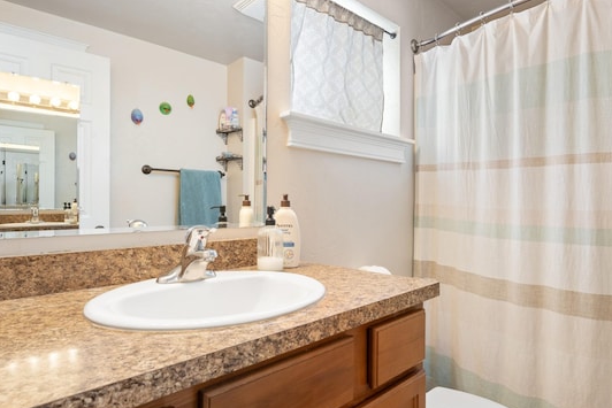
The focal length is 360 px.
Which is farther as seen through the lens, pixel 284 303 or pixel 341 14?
pixel 341 14

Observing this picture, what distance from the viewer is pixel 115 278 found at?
0.88 meters

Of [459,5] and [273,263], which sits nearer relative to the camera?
[273,263]

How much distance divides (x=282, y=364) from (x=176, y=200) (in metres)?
0.66

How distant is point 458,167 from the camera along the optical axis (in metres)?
1.69

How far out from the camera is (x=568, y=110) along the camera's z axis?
4.46 feet

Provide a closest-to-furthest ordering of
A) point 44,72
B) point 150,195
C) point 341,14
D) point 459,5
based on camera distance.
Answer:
point 44,72 < point 150,195 < point 341,14 < point 459,5

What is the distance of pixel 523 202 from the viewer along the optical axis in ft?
4.78

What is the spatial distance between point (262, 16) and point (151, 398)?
1.22 metres

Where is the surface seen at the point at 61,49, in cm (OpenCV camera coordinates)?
(-60, -38, 88)

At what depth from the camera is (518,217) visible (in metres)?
1.47

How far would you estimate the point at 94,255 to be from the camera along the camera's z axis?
33.9 inches

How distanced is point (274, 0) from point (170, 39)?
0.43m

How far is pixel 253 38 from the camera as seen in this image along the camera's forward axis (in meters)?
1.23

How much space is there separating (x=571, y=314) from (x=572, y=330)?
0.06 m

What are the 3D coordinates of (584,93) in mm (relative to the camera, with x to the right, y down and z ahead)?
(1027, -405, 1314)

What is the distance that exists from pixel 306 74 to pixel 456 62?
2.43 feet

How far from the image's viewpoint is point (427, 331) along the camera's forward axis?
179 centimetres

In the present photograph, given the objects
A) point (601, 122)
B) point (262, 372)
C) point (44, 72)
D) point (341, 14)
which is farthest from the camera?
point (341, 14)

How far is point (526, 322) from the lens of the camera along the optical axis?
56.6 inches

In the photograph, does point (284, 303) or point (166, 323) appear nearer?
point (166, 323)

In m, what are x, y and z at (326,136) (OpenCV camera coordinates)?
(0.08, -0.27, 1.41)

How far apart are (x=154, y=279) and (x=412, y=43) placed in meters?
1.71
